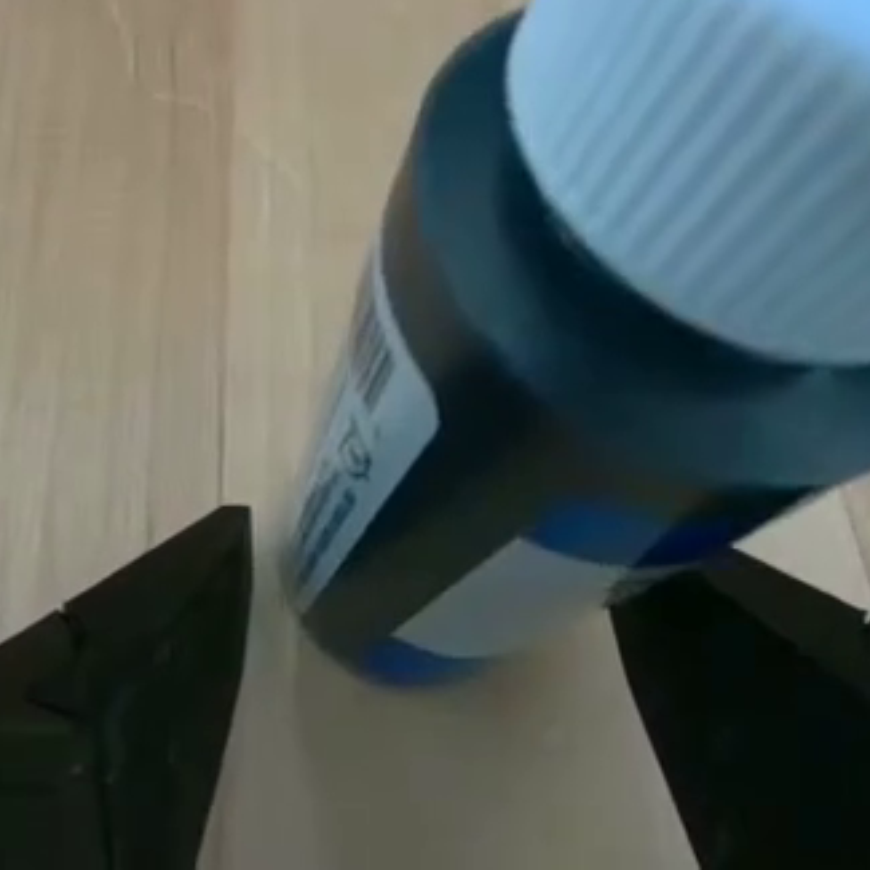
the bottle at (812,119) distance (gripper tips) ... 3.2 inches.
